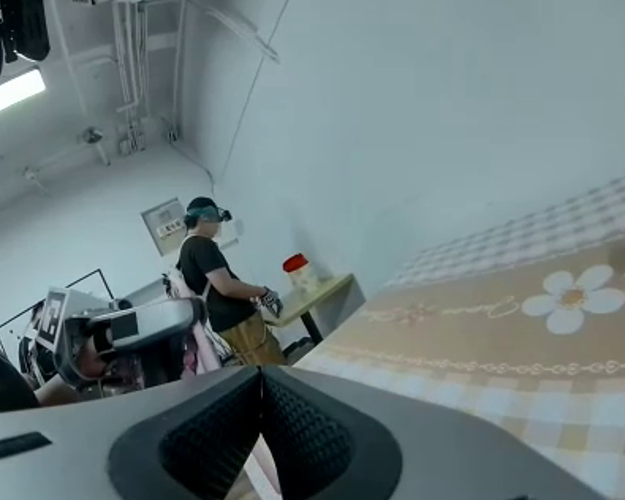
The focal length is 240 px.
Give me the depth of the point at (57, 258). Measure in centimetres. Roughly 158.8 cm.
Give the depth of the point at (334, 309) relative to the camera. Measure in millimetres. The camera is 1960 mm from the point at (334, 309).
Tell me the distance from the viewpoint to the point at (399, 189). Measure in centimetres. About 109.1 cm from the camera.
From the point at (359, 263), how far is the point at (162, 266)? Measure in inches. It comes to 77.3 in.
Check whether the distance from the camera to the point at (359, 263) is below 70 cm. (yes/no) No
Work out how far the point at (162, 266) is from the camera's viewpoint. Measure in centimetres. 216.3 cm from the camera.
